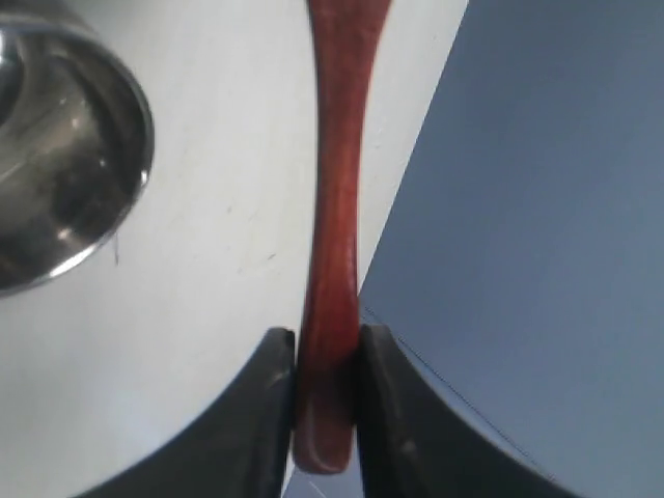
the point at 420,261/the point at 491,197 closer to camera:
The point at 491,197
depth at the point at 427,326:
92.0 centimeters
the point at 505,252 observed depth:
75.5 centimeters
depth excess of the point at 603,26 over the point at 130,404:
21.6 centimeters
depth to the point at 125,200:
13.9 centimeters
